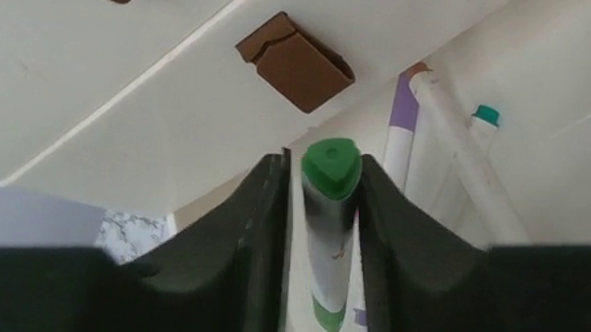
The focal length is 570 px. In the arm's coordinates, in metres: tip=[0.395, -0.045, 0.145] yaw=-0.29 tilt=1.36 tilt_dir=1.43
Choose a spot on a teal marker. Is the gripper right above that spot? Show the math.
Teal marker: pixel (330, 161)
Going straight down, the gripper lands at: (485, 232)
Gap right in the picture ≈ 0.017 m, ignoring height (the point only appears left of the landing spot because of the viewpoint)
Gap up in the picture ≈ -0.008 m, ignoring height (the point only appears above the landing spot because of the viewpoint)
Picture right, in the arm's axes = (cos(yaw), sin(yaw)) = (cos(-0.29), sin(-0.29)) = (0.958, -0.286)
Picture up, in the arm's axes = (-sin(yaw), cos(yaw)) = (0.286, 0.958)
Move = gap right · picture right + gap up · picture up = 0.017 · (0.958, -0.286) + (-0.008) · (0.286, 0.958) = (0.014, -0.013) m
Goal = tip + move = (0.395, -0.045) + (0.014, -0.013) = (0.409, -0.058) m
Length of the move = √(0.014² + (-0.013)²) = 0.019 m
Lined up (within 0.02 m)? 0.019 < 0.02, so yes
